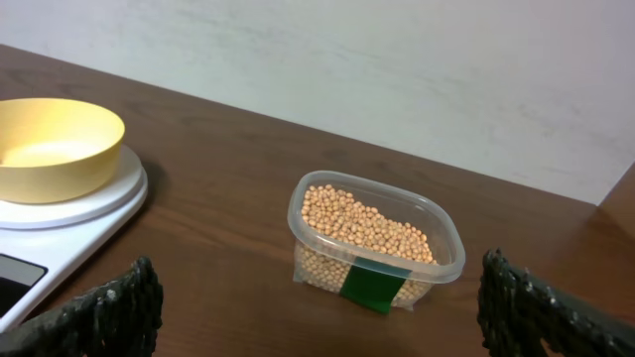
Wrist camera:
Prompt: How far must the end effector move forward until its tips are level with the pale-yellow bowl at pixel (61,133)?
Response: 22 cm

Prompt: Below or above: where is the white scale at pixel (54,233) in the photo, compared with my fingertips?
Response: above

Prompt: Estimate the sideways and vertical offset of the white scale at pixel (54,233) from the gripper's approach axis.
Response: 21 cm left / 8 cm down

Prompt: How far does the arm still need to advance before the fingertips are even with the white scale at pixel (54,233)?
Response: 14 cm

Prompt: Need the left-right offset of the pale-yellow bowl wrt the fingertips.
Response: 25 cm left

